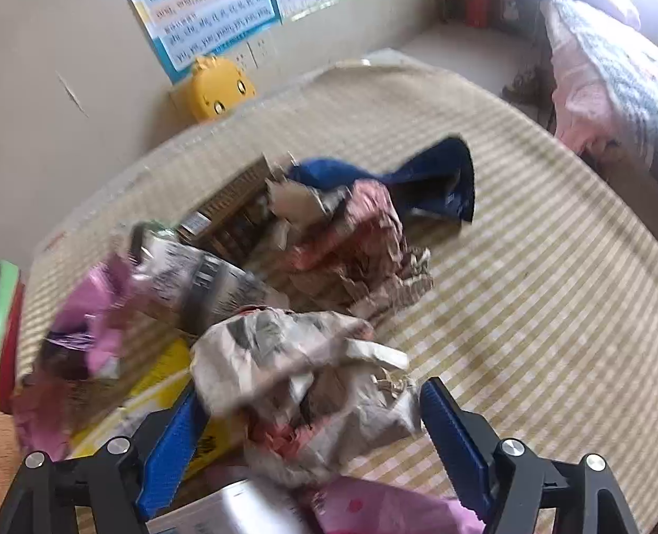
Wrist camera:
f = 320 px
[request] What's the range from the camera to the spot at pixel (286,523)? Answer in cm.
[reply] 9.1
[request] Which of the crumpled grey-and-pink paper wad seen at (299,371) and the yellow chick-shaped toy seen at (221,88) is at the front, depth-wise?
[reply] crumpled grey-and-pink paper wad
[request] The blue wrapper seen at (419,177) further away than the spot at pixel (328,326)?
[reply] Yes
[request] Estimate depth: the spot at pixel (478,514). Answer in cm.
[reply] 5.7
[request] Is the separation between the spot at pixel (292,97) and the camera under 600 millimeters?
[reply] Yes
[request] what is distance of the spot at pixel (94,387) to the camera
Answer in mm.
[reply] 170
